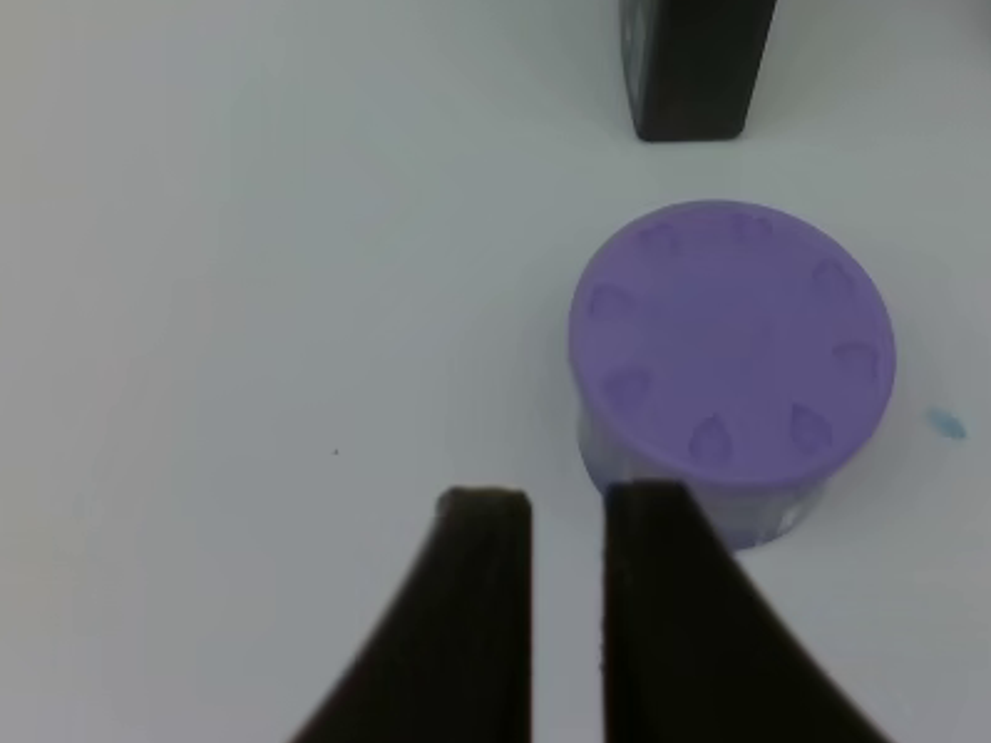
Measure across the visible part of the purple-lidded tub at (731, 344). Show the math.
True span ≈ 7.8 cm
Edges: (575, 299), (873, 430)
Span in the image = √((873 - 575)² + (430 - 299)²) = 326 px
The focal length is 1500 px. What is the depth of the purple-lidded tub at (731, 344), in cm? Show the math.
Depth = focal length · true span / span in the image = 1500 · 7.8 / 326 = 35.9 cm
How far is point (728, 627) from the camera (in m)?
0.095
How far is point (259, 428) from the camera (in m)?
0.415
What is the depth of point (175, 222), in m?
0.452
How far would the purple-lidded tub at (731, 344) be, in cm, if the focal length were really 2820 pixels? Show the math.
Depth = focal length · true span / span in the image = 2820 · 7.8 / 326 = 67.5 cm
